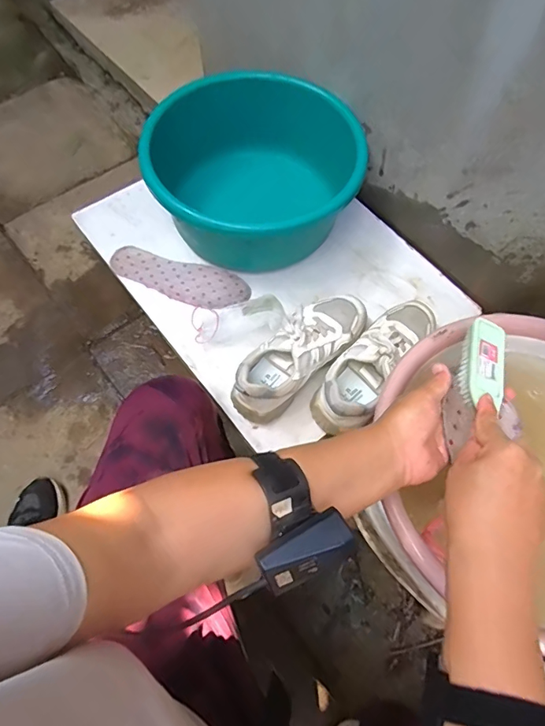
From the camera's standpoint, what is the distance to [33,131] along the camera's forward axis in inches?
57.83

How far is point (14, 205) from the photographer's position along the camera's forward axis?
1.322 metres

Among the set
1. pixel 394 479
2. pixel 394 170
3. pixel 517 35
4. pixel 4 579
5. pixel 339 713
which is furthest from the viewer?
pixel 339 713

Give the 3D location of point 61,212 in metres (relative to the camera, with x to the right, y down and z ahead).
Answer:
(-0.601, -0.426, 1.321)

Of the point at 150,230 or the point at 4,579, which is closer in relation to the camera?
the point at 4,579

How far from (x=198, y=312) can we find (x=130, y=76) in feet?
3.906

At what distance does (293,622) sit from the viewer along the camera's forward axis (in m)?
0.891

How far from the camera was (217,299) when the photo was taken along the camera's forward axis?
2.548 ft

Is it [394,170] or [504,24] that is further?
[394,170]

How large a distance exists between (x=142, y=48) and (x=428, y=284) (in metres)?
1.363

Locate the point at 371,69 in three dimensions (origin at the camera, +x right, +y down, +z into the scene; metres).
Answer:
(0.152, -0.452, 0.717)

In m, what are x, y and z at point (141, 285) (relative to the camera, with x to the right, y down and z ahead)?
(-0.222, -0.131, 0.786)

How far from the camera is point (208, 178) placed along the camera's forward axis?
2.867ft

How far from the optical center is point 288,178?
88.8 centimetres

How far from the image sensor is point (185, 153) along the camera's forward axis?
832 mm

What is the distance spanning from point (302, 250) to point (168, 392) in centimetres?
35.1

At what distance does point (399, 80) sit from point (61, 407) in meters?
0.944

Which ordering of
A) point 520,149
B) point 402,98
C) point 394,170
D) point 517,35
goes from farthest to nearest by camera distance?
point 394,170, point 402,98, point 520,149, point 517,35

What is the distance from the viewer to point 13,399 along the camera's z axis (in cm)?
109.1

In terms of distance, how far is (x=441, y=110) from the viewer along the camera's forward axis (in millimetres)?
639

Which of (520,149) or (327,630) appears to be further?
(327,630)

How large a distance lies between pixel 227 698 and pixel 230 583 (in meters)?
0.411

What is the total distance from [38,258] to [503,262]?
1128mm
